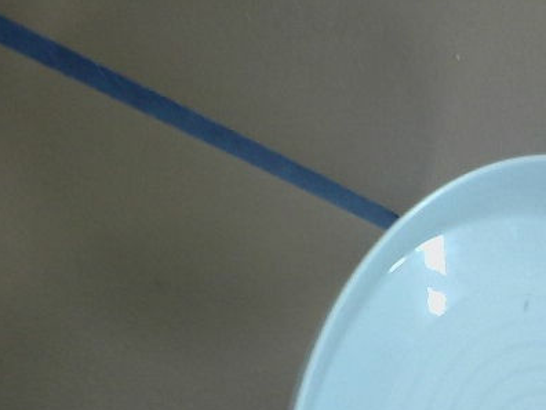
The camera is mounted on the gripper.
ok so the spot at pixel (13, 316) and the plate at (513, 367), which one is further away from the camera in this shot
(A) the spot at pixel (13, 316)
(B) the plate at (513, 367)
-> (A)
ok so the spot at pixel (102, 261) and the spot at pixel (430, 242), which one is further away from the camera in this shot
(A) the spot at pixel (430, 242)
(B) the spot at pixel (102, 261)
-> (B)
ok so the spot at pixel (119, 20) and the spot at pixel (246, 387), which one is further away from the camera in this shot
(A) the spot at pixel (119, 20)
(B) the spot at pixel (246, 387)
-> (B)
